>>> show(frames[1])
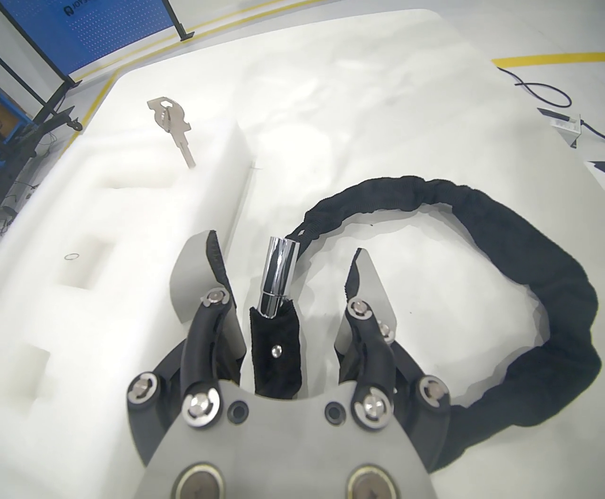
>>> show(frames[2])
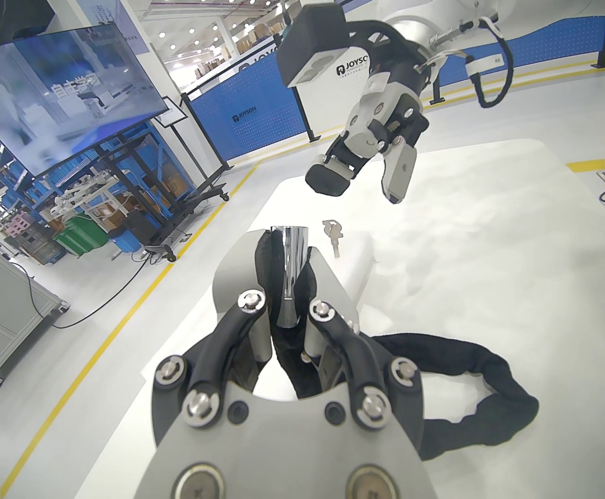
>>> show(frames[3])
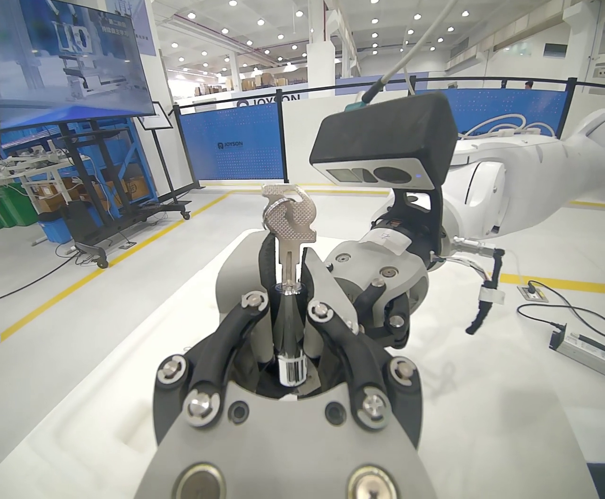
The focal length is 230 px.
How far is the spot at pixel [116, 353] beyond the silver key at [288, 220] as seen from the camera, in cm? Seen from the camera, the spot at pixel [116, 353] lies further off than the silver key at [288, 220] by about 17.1 cm.
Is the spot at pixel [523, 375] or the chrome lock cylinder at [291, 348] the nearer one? Of the spot at pixel [523, 375] and the chrome lock cylinder at [291, 348], the camera is closer to the chrome lock cylinder at [291, 348].
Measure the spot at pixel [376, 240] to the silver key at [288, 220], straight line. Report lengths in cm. A straight line from the spot at pixel [376, 240] to the silver key at [288, 220] would be 8.8 cm long.
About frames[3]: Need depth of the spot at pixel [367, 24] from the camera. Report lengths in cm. The range from the camera to the spot at pixel [367, 24] is 430.9 cm.
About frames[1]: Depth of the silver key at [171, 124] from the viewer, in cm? The silver key at [171, 124] appears at a camera distance of 17.5 cm.
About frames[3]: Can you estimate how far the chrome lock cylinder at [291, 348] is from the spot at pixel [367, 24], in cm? From the spot at pixel [367, 24] to the chrome lock cylinder at [291, 348] it is 652.2 cm.
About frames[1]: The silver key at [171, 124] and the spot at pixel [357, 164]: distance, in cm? Going straight from the silver key at [171, 124] to the spot at pixel [357, 164] covers 16.5 cm.
